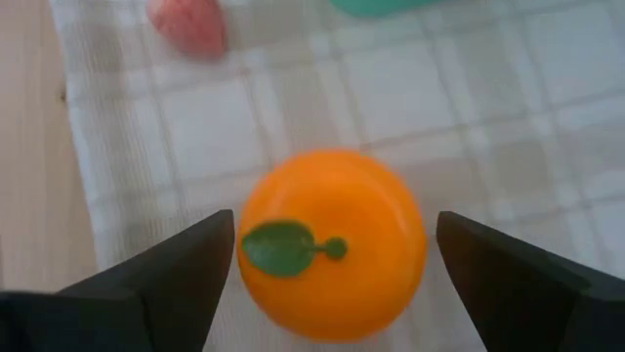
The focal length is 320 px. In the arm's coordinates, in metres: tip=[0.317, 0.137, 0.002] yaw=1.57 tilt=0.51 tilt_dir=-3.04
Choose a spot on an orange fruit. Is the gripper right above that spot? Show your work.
Orange fruit: pixel (332, 240)
Where the gripper would land: (341, 229)
Gap right in the image ≈ -0.004 m
Gap up in the image ≈ -0.002 m
Image right, in the arm's axes = (cos(yaw), sin(yaw)) = (cos(1.57), sin(1.57)) = (0.001, 1.000)
Image up, in the arm's axes = (-sin(yaw), cos(yaw)) = (-1.000, 0.001)
Move = gap right × image right + gap up × image up = -0.004 × (0.001, 1.000) + (-0.002) × (-1.000, 0.001) = (0.002, -0.004) m
New position = tip + move = (0.317, 0.137) + (0.002, -0.004) = (0.319, 0.133) m
Length of the move = √(0.002² + (-0.004)²) = 0.004 m
Lined up (within 0.02 m)? 0.004 < 0.02, so yes
